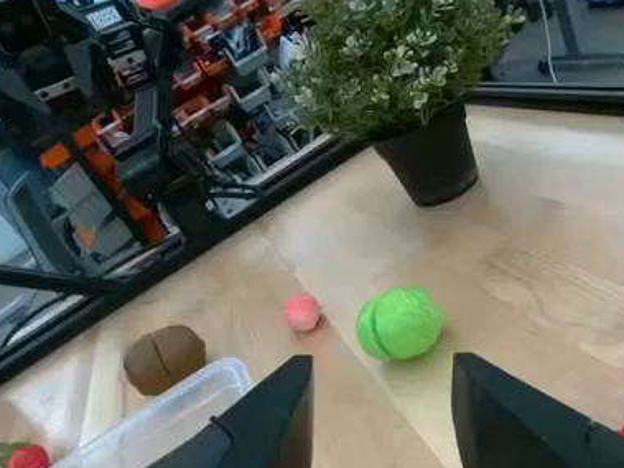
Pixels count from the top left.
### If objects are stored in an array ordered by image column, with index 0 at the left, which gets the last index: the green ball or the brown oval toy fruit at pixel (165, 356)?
The green ball.

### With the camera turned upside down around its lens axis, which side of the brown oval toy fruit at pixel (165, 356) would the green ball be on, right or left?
Left.

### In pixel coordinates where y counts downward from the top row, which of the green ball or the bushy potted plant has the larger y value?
The green ball.

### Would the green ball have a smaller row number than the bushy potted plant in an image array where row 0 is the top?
No.

